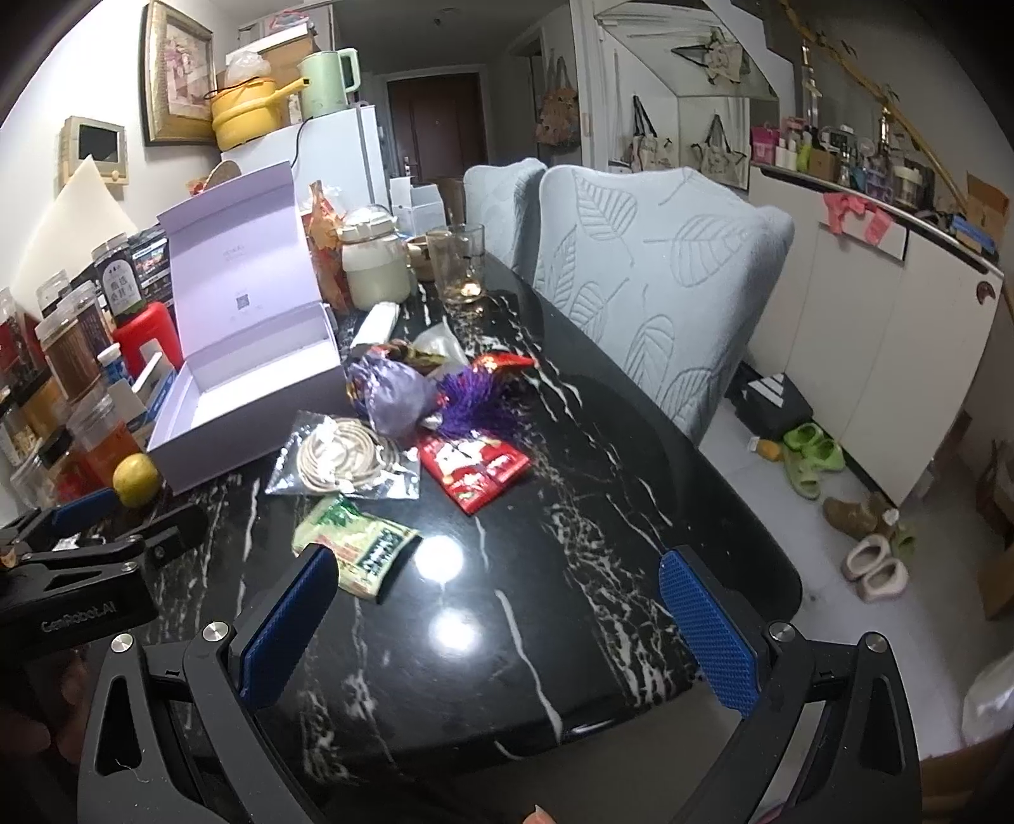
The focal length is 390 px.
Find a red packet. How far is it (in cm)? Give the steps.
Position in the image: (473, 470)
Edges: (441, 484), (489, 438)
Size in pixels = √((489 - 441)² + (484 - 438)²) = 66 px
True size ≈ 5.1 cm
Depth = focal length × true size / size in pixels = 390 × 5.1 / 66 = 30.1 cm
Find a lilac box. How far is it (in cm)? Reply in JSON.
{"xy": [251, 315], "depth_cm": 44.1}
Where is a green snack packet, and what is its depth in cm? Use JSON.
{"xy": [364, 542], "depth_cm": 23.9}
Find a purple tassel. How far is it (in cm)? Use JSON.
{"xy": [473, 407], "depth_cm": 31.9}
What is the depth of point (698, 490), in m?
0.26
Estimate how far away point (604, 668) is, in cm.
17.3
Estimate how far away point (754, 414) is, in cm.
131.7
